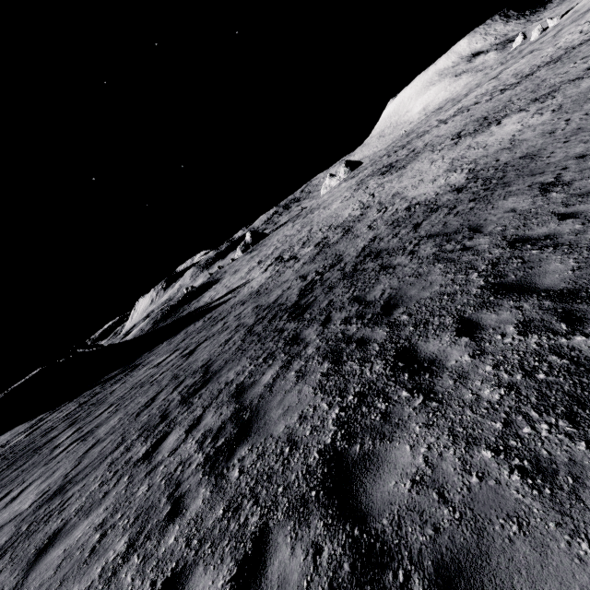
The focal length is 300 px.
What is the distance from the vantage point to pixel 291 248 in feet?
117

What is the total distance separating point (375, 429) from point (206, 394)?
5.64 meters

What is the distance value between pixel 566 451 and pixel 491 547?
1.00 metres

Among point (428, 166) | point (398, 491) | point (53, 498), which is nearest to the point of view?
point (398, 491)

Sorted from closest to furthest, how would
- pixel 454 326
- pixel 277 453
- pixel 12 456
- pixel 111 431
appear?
pixel 277 453 < pixel 454 326 < pixel 111 431 < pixel 12 456

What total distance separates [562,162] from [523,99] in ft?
71.1

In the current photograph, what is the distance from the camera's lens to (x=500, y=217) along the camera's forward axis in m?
8.39

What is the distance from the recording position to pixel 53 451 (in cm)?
1105

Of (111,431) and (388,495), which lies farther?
(111,431)

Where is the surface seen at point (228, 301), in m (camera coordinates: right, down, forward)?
(-6.18, 0.64, 27.27)

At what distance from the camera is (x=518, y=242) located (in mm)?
6379

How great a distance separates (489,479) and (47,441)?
678 inches

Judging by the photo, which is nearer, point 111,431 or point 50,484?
point 50,484

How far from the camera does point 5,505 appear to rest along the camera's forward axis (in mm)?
8312

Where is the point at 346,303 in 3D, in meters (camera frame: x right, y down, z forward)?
(1.53, 0.26, 8.80)

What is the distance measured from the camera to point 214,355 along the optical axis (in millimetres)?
11492

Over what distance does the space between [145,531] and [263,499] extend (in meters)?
2.06

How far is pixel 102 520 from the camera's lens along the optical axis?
5.07 metres

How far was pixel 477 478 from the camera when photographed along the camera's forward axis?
2.56 m

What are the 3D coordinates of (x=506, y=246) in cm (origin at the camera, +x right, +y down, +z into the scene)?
(468, -107, 653)

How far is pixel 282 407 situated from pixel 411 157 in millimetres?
41312

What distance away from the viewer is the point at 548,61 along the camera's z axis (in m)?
34.1
